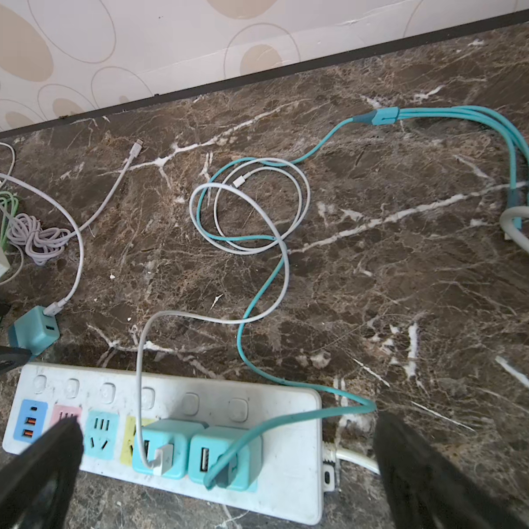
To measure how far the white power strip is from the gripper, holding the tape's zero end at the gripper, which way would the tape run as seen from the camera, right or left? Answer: left
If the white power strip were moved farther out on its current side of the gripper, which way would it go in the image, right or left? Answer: left
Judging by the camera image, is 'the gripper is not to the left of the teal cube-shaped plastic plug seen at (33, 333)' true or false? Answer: true
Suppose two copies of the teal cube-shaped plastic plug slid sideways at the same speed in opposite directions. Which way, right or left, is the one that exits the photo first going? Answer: left
